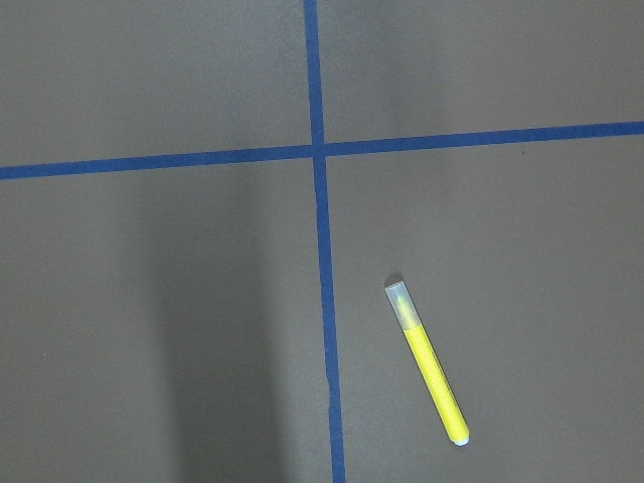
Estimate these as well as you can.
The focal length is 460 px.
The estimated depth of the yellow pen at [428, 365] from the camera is 366mm.
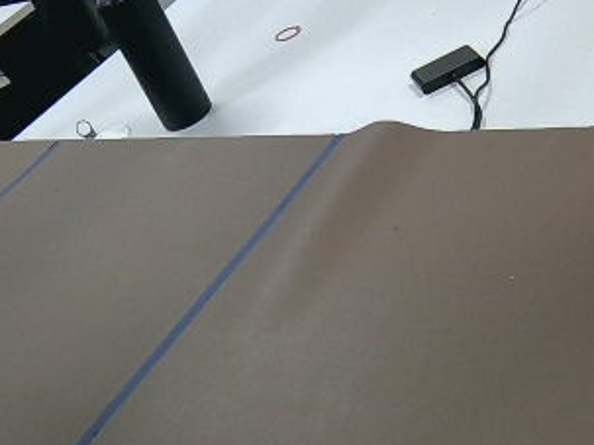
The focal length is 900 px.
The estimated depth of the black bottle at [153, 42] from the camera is 1141mm.
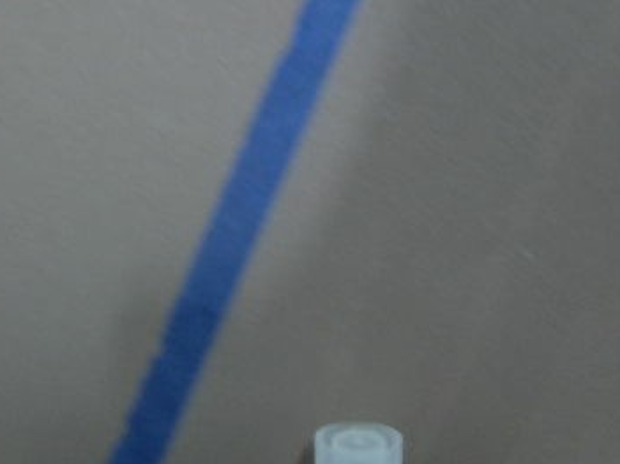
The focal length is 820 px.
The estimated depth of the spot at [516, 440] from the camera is 167mm.
